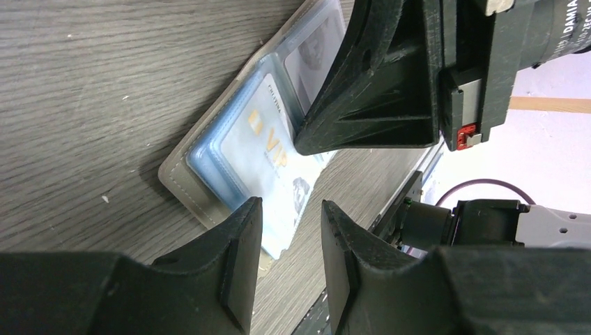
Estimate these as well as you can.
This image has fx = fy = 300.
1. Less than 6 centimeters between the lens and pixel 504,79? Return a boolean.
False
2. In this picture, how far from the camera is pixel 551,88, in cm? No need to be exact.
50 centimeters.
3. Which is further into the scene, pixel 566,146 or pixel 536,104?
Pixel 566,146.
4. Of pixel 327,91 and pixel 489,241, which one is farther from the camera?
Pixel 489,241.
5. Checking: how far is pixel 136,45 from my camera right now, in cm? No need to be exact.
11 centimeters.
